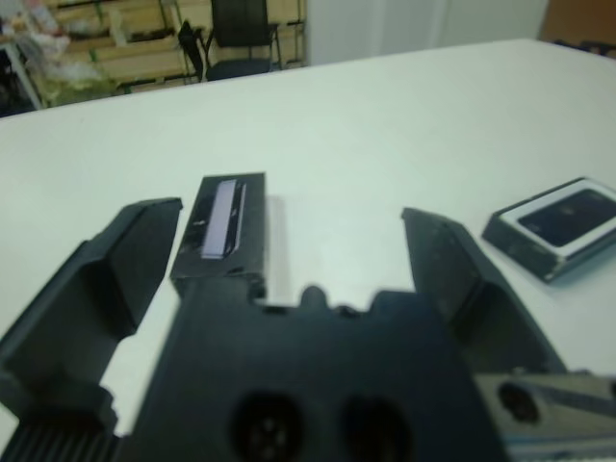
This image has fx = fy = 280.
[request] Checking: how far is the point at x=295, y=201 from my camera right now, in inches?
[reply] ~10.5 in.
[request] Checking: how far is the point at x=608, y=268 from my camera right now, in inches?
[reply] ~7.2 in.
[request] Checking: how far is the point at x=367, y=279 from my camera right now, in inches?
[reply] ~7.7 in.
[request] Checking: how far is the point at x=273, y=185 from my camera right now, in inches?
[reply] ~11.4 in.
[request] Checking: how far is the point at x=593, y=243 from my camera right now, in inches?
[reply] ~6.8 in.
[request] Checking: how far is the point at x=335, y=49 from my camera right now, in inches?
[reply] ~90.3 in.
